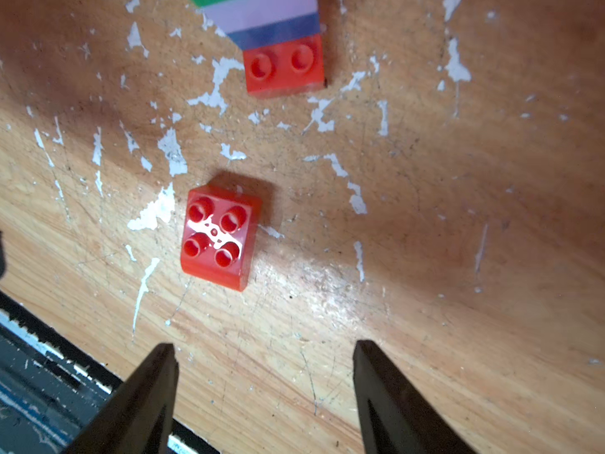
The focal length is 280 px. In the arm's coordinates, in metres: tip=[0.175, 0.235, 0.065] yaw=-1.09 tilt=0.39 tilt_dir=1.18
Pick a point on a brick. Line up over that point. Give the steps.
Brick: at (218, 236)
Going straight down, the gripper lands at: (293, 283)
Gap right in the image ≈ -0.032 m
Gap up in the image ≈ 0.028 m
Image right, in the arm's axes = (cos(yaw), sin(yaw)) = (cos(-1.09), sin(-1.09)) = (0.462, -0.887)
Image up, in the arm's axes = (-sin(yaw), cos(yaw)) = (0.887, 0.462)
Move = gap right · image right + gap up · image up = -0.032 · (0.462, -0.887) + 0.028 · (0.887, 0.462) = (0.010, 0.041) m
New position = tip + move = (0.175, 0.235) + (0.010, 0.041) = (0.185, 0.276) m
Distance to move = √(0.010² + 0.041²) = 0.042 m
Lined up to begin with (within 0.02 m)? 0.042 ≥ 0.02, so no
